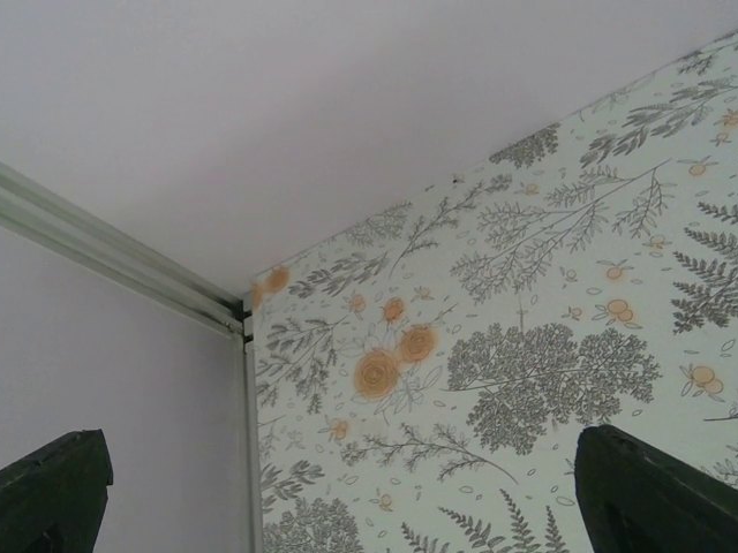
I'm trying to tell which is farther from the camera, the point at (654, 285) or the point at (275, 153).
The point at (275, 153).
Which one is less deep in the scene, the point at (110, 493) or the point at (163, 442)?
The point at (110, 493).
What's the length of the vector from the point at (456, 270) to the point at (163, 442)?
28.2 cm.
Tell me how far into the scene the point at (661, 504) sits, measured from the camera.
7.3 cm.
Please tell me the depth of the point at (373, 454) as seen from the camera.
37.1 cm.
